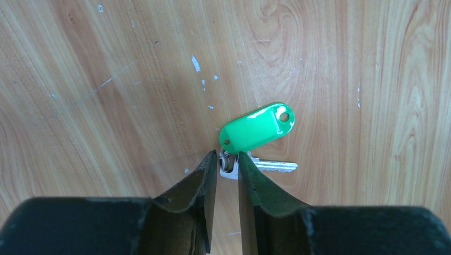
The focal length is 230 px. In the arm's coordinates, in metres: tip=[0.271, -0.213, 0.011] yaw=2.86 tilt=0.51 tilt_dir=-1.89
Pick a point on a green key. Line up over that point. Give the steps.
Green key: pixel (267, 124)
Going straight down, the gripper lands at: (227, 155)
Error right in the picture ≈ 0.024 m
Error up in the picture ≈ 0.022 m
Picture right, in the arm's axes = (cos(yaw), sin(yaw)) = (cos(2.86), sin(2.86)) = (-0.961, 0.278)
Picture up, in the arm's axes = (-sin(yaw), cos(yaw)) = (-0.278, -0.961)
Move = error right * picture right + error up * picture up = 0.024 * (-0.961, 0.278) + 0.022 * (-0.278, -0.961) = (-0.029, -0.014) m
Target = tip + move = (0.271, -0.213) + (-0.029, -0.014) = (0.242, -0.227) m
Length of the move = sqrt((-0.029)^2 + (-0.014)^2) = 0.032 m
Lined up before moving (within 0.02 m)? 0.032 >= 0.02, so no
